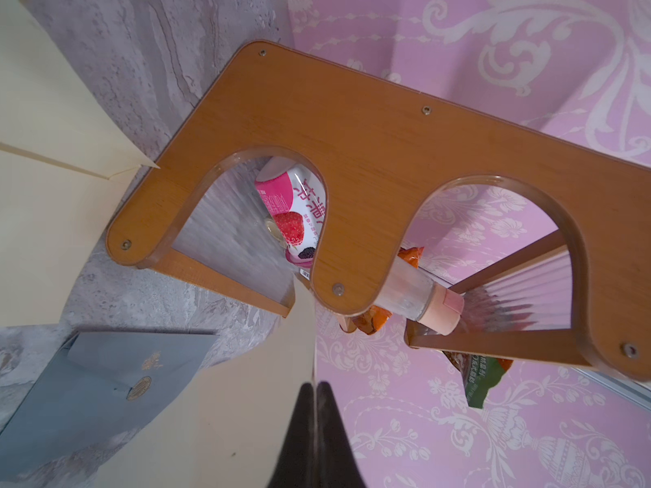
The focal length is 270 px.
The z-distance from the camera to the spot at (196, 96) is 199 millimeters.
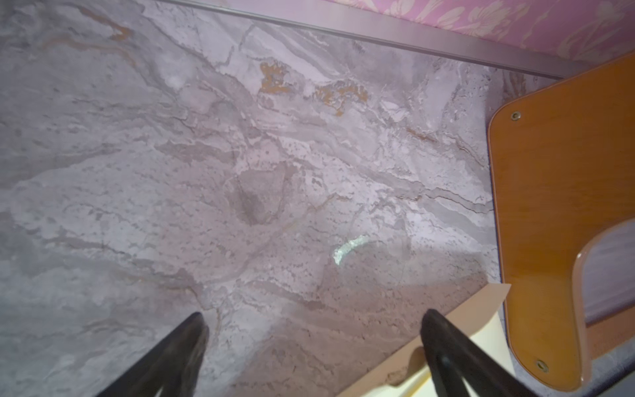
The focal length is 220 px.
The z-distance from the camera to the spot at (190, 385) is 84 millimeters.
